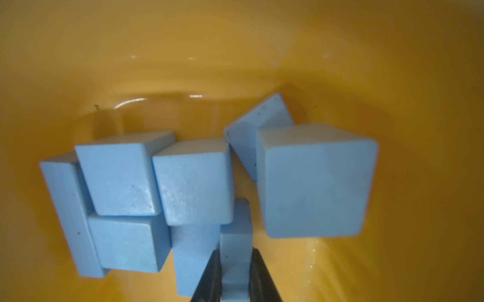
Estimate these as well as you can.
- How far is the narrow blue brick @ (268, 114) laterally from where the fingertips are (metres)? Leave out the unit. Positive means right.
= 0.013
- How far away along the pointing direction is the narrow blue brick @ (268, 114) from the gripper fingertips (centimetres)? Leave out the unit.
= 1.0
